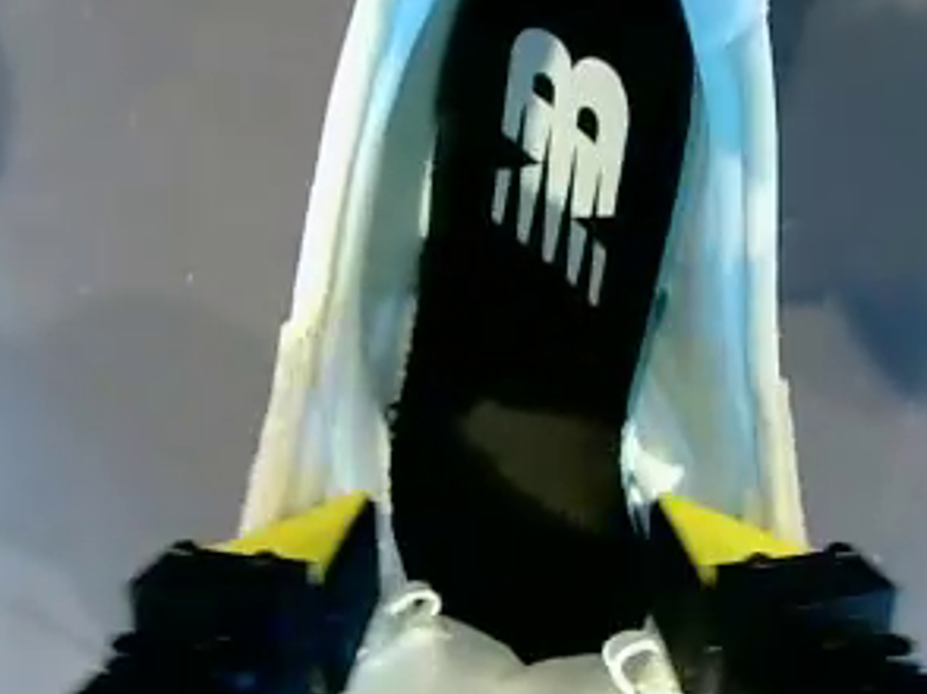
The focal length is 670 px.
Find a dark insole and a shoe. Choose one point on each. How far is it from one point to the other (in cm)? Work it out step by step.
Dark insole: pixel (565, 102), depth ≈ 14.0 cm
Shoe: pixel (528, 339), depth ≈ 15.3 cm
Gap in the image plane ≈ 5.3 cm
Depth gap = 15.3 − 14.0 = 1.3 cm
Distance = √(gap in the image plane² + depth gap²) = √(5.3² + 1.3²) = 5.5 cm
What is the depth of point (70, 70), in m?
0.179
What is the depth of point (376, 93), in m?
0.103
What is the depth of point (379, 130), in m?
0.105
